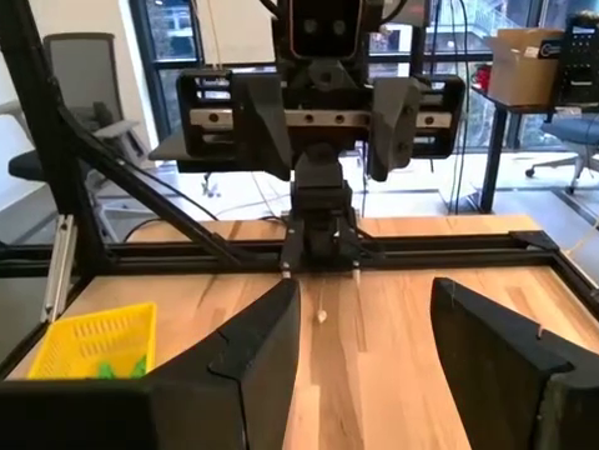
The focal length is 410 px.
Which object, the spot at pixel (453, 315) or the spot at pixel (56, 95), has more distance to the camera?
(A) the spot at pixel (453, 315)
(B) the spot at pixel (56, 95)
=> (B) the spot at pixel (56, 95)
Which has the larger depth value, the spot at pixel (154, 79) or the spot at pixel (312, 428)?
(A) the spot at pixel (154, 79)
(B) the spot at pixel (312, 428)
=> (A) the spot at pixel (154, 79)
910 millimeters: is the spot at pixel (371, 270) farther than that from the camera?
(A) No
(B) Yes
=> (A) No
Estimate the real-world distance between the spot at pixel (30, 103) and the spot at pixel (154, 79).
(A) 1938 millimeters
(B) 3182 millimeters
=> (B) 3182 millimeters
Can you tell how far the spot at pixel (30, 103) is from the camera?
(A) 542 millimeters
(B) 323 millimeters
=> (A) 542 millimeters
depth from camera for the spot at pixel (534, 290)
(A) 274 millimeters
(B) 554 millimeters
=> (B) 554 millimeters
How far is the spot at pixel (371, 270) to the spot at pixel (312, 428)?
(A) 452 millimeters
(B) 285 millimeters
=> (B) 285 millimeters
